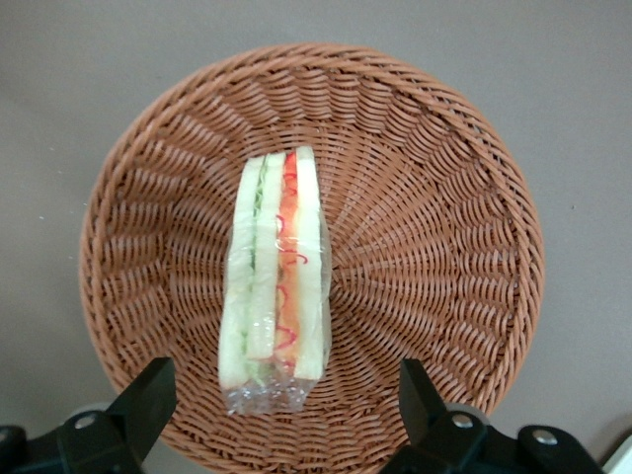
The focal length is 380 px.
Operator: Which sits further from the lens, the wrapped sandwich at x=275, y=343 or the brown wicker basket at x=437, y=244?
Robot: brown wicker basket
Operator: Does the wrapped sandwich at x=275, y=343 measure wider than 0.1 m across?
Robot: no
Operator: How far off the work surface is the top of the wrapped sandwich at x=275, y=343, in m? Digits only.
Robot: 0.131
